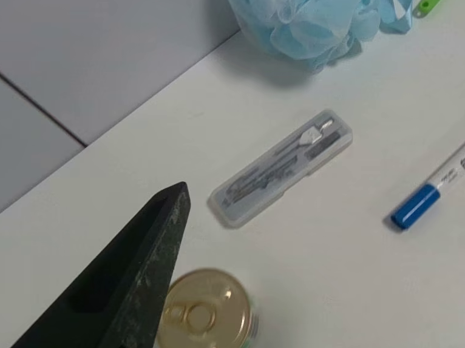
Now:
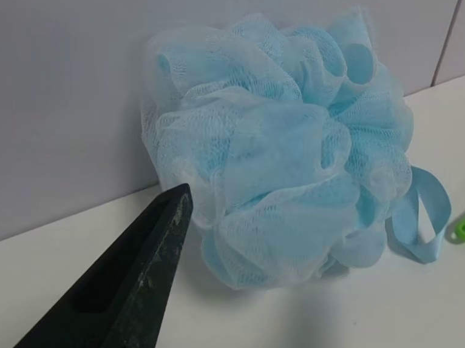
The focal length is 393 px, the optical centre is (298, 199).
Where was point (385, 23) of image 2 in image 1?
out of view
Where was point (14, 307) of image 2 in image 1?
[177, 130]
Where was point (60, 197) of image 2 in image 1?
[173, 63]
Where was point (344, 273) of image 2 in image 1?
[362, 55]
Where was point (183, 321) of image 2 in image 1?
[278, 106]
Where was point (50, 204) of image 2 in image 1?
[169, 70]
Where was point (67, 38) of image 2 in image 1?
out of view
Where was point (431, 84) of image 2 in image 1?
out of view
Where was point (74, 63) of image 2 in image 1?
out of view
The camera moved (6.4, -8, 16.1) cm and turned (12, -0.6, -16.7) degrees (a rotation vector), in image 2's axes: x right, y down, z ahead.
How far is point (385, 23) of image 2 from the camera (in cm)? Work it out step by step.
In image 1: out of view, so can't triangulate
Estimated depth ≈ 28.0 cm
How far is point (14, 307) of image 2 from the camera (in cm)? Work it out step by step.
In image 1: (177, 130)
Lens distortion: small
Corrected for the turn = (177, 130) rotated by (-12, 0.6, 16.7) degrees = (197, 182)
Disparity in x = 197 - 14 = 183 px
Pixels from centre = 197 - 298 = -101 px
Depth = (focal length · move right - pixels from centre · move ahead) / disparity = (393 · 6.4 - (-101) · 16.1) / 183 = (2515.2 - (-1626.1)) / 183 = 4141.3 / 183 = 22.6 cm
